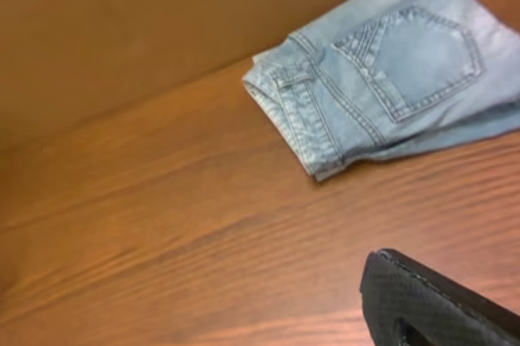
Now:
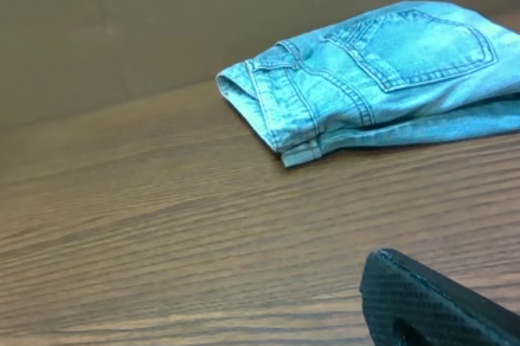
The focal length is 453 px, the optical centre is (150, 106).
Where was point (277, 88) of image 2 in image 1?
[301, 106]
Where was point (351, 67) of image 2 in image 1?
[363, 89]
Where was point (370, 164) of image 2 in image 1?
[384, 174]
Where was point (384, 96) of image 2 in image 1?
[393, 126]
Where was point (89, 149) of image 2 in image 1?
[146, 158]
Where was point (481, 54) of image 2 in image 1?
[472, 68]
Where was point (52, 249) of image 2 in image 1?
[153, 269]
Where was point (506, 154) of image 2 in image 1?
[488, 162]
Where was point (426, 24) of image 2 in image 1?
[425, 25]
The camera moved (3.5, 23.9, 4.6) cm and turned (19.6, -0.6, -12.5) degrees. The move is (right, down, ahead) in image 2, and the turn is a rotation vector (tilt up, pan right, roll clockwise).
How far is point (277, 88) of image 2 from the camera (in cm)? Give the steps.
In image 1: (301, 106)
Lens distortion: small
With the camera's turn undone = (301, 106) rotated by (-19.6, 0.6, 12.5) degrees = (296, 304)
Parallax in y = 304 - 88 = 216 px
Pixels from centre = 304 - 106 = 198 px
Depth = (focal length × move down - pixels from centre × move ahead) / parallax = (453 × 23.9 - 198 × 4.6) / 216 = (10826.7 - 910.8) / 216 = 9915.9 / 216 = 45.9 cm
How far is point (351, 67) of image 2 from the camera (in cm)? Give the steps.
In image 1: (363, 89)
Lens distortion: small
With the camera's turn undone = (363, 89) rotated by (-19.6, 0.6, 12.5) degrees = (364, 300)
Parallax in y = 300 - 67 = 233 px
Pixels from centre = 300 - 106 = 194 px
Depth = (focal length × move down - pixels from centre × move ahead) / parallax = (453 × 23.9 - 194 × 4.6) / 233 = (10826.7 - 892.4) / 233 = 9934.3 / 233 = 42.6 cm
